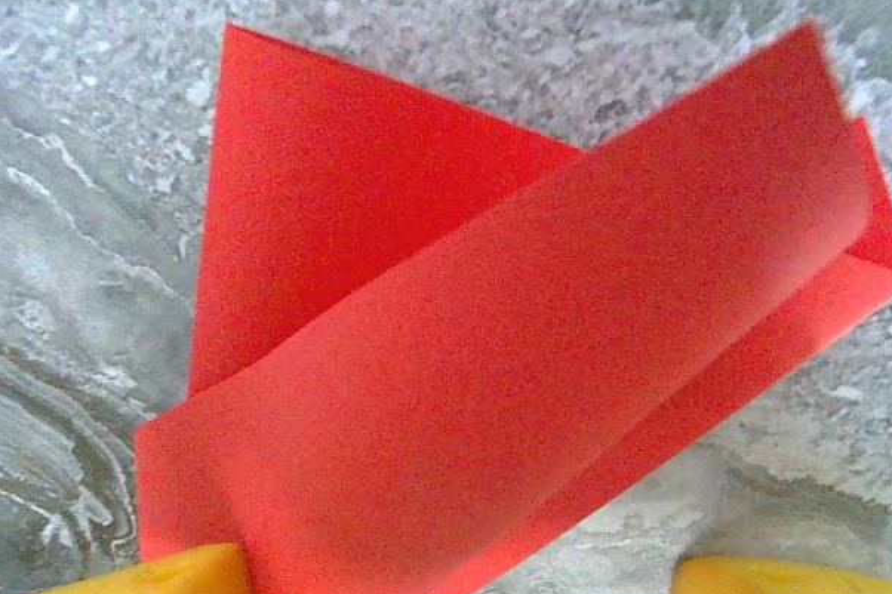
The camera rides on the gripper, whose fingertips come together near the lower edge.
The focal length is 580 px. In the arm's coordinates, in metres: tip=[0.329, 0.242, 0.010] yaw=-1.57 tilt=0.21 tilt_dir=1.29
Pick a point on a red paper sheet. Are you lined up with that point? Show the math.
Red paper sheet: at (467, 320)
Spot straight below the gripper: (478, 569)
Offset right in the picture ≈ 0.000 m
Offset up in the picture ≈ 0.044 m
Picture right, in the arm's axes = (cos(yaw), sin(yaw)) = (cos(-1.57), sin(-1.57)) = (0.001, -1.000)
Picture up, in the arm's axes = (-sin(yaw), cos(yaw)) = (1.000, 0.001)
Move = offset right × picture right + offset up × picture up = 0.000 × (0.001, -1.000) + 0.044 × (1.000, 0.001) = (0.044, 0.000) m
Goal = tip + move = (0.329, 0.242) + (0.044, 0.000) = (0.373, 0.242) m
Length of the move = √(0.044² + 0.000²) = 0.044 m
Lined up (within 0.02 m)? 0.044 ≥ 0.02, so no
